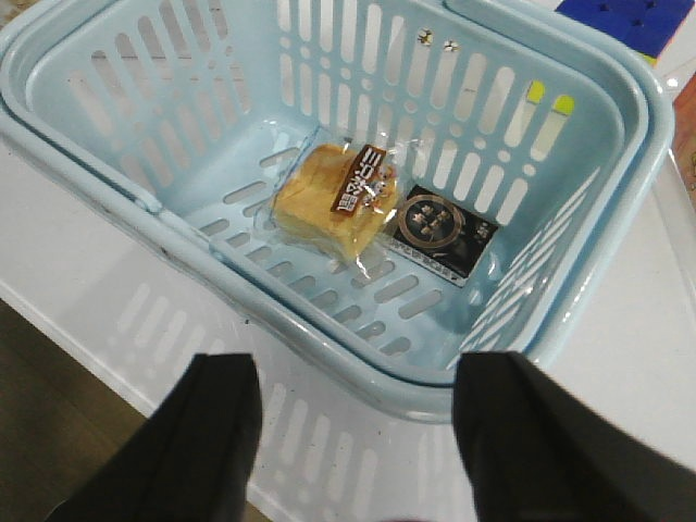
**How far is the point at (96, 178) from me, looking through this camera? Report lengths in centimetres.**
24.2cm.

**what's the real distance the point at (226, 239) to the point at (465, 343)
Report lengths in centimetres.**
20.2cm.

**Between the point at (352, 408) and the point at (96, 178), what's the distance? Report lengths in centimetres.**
22.9cm.

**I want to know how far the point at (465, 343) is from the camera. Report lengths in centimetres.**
35.5cm.

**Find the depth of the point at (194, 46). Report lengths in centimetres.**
38.1cm.

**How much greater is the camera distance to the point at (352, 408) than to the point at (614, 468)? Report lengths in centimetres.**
30.5cm.

